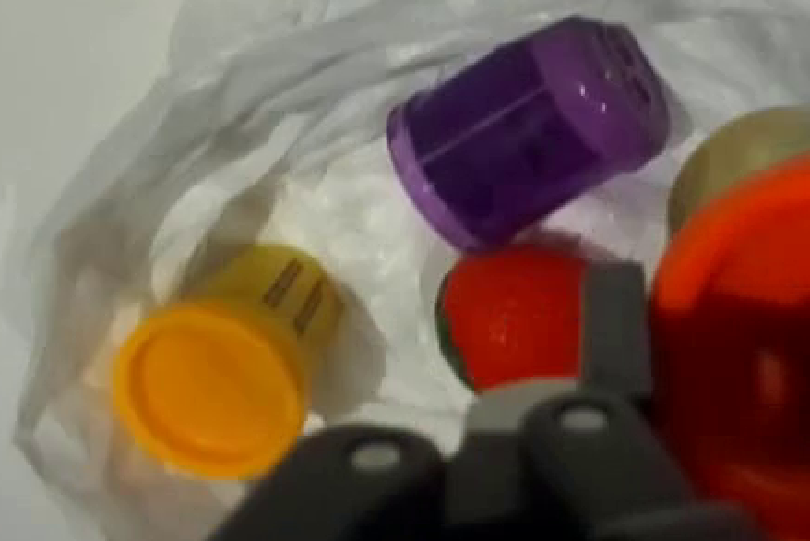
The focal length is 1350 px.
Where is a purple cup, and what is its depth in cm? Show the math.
Location: (539, 120)
Endpoints: (410, 196), (648, 61)
Size in pixels = √((648 - 410)² + (196 - 61)²) = 274 px
True size ≈ 6.7 cm
Depth = focal length · true size / size in pixels = 1350 · 6.7 / 274 = 33.0 cm
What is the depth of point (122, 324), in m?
0.348
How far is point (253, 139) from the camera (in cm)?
32.7
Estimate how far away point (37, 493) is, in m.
0.445
